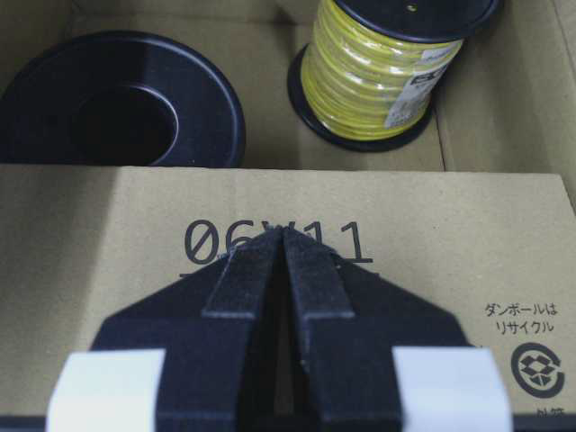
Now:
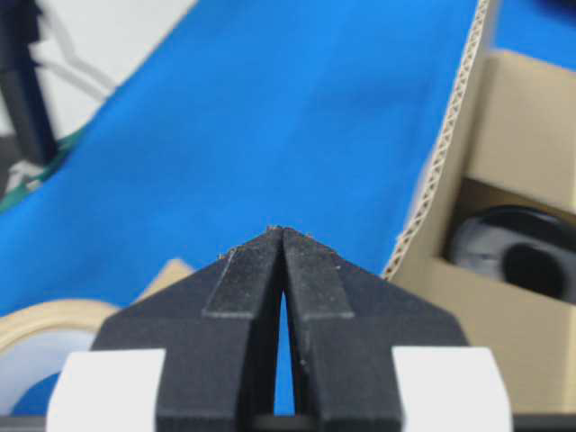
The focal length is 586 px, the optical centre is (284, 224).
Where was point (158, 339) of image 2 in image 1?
on the gripper
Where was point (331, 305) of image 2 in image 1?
on the gripper
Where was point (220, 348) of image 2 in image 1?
on the gripper
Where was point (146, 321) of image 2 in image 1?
on the gripper
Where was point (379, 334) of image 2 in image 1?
on the gripper
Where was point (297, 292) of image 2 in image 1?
on the gripper
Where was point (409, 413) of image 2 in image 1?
on the gripper
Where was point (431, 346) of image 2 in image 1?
on the gripper
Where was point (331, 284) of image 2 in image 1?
on the gripper
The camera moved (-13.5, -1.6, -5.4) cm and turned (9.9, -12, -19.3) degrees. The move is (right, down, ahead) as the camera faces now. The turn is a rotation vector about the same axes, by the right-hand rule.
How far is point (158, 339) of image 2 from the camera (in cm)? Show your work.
In image 1: it moves with the camera, so can't triangulate
Depth by eye ≈ 9.0 cm
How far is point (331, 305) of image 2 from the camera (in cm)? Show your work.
In image 1: it moves with the camera, so can't triangulate
Depth by eye ≈ 10.1 cm
